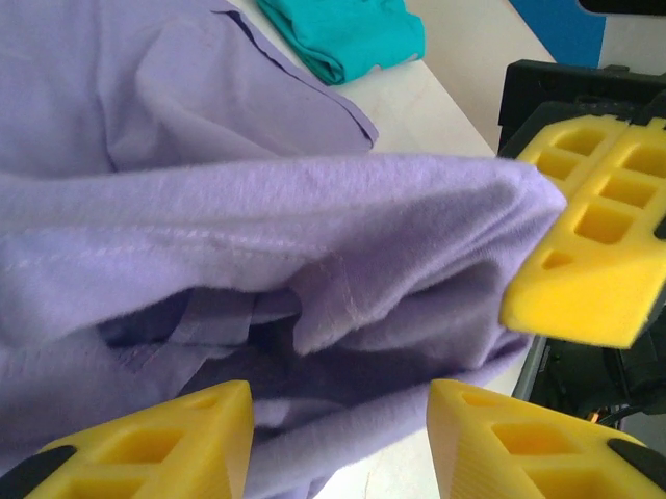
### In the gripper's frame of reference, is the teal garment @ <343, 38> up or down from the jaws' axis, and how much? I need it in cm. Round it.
up: 9 centimetres

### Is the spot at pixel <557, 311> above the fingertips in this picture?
yes

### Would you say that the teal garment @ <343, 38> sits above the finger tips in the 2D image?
yes

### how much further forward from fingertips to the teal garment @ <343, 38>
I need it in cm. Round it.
about 44 centimetres

